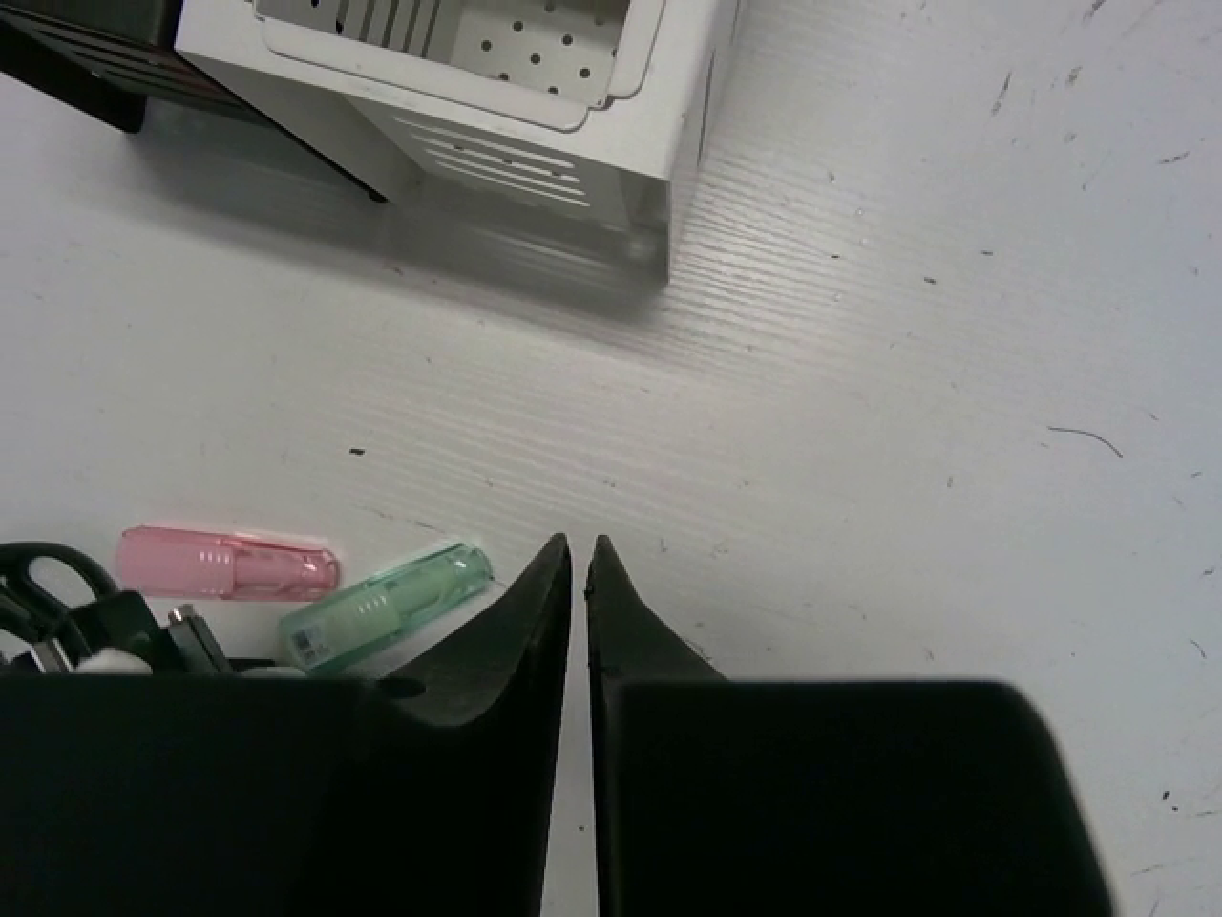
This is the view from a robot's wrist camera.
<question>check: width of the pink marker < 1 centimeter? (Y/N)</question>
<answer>N</answer>
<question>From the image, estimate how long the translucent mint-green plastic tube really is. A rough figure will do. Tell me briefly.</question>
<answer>It comes to about 8 centimeters.</answer>
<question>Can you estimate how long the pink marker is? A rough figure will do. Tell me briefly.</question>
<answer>I'd put the pink marker at 9 centimeters.</answer>
